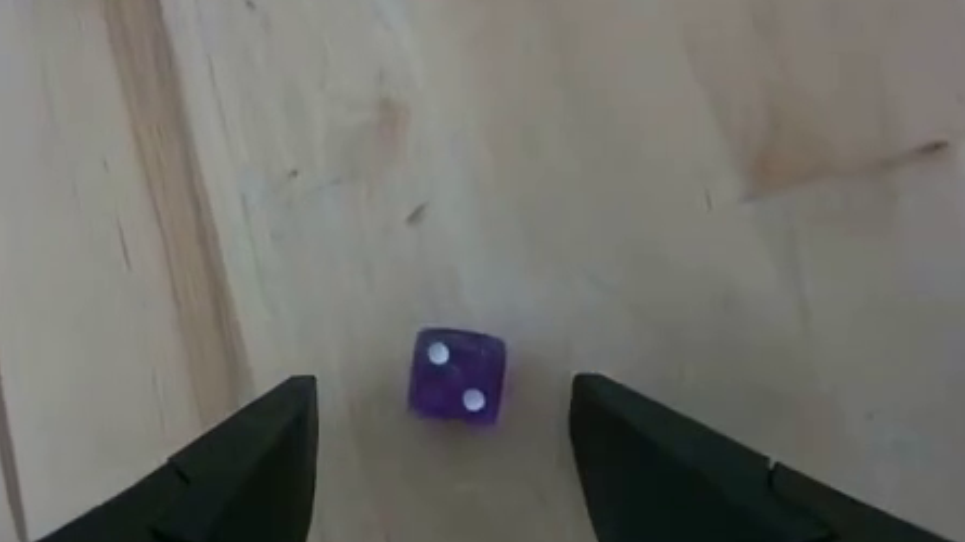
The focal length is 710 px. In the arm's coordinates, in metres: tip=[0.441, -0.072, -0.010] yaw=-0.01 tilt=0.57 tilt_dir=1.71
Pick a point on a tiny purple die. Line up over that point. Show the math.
Tiny purple die: at (458, 378)
Spot straight below the gripper: (450, 400)
Gap right in the image ≈ 0.001 m
Gap up in the image ≈ 0.002 m
Image right, in the arm's axes = (cos(yaw), sin(yaw)) = (cos(-0.01), sin(-0.01)) = (1.000, -0.010)
Image up, in the arm's axes = (-sin(yaw), cos(yaw)) = (0.010, 1.000)
Move = gap right · image right + gap up · image up = 0.001 · (1.000, -0.010) + 0.002 · (0.010, 1.000) = (0.001, 0.002) m
New position = tip + move = (0.441, -0.072) + (0.001, 0.002) = (0.442, -0.070) m
Distance to move = √(0.001² + 0.002²) = 0.002 m
Already lined up (within 0.02 m)? 0.002 < 0.02, so yes
